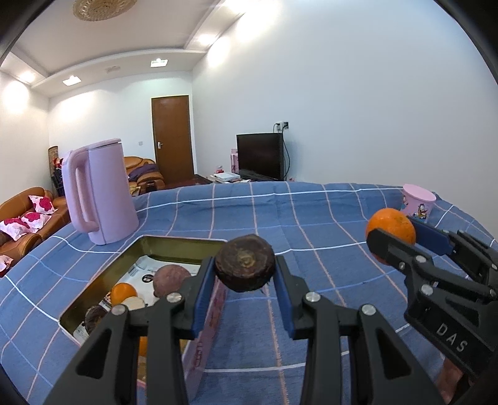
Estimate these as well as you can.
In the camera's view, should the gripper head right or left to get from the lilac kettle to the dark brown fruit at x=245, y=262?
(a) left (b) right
b

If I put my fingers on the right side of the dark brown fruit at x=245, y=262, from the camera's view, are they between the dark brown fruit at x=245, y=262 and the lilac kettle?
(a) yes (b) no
b

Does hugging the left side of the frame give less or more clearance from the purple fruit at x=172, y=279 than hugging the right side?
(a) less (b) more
a

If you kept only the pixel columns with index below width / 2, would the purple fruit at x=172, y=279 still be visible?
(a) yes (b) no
a

